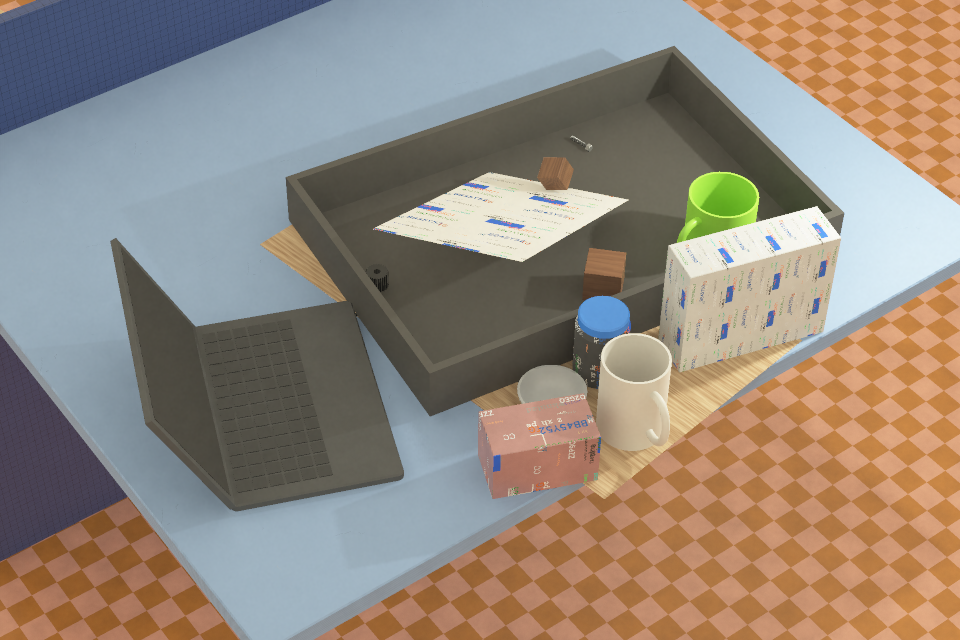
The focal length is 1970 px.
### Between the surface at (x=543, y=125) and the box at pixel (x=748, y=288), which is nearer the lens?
The box at pixel (x=748, y=288)

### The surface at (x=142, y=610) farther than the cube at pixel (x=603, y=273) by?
0.72 metres

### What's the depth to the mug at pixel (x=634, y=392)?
2.26 metres

